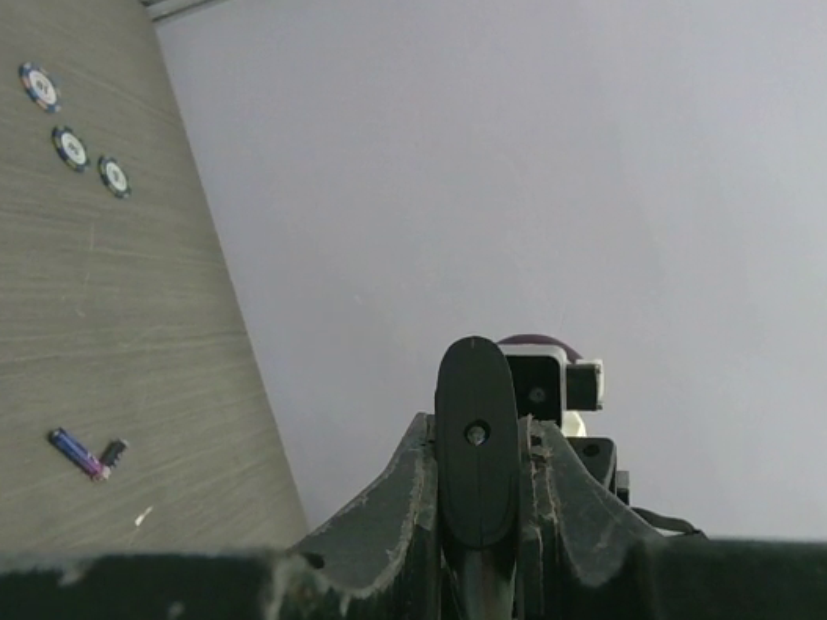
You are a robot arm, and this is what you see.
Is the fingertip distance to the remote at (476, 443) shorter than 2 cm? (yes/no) No
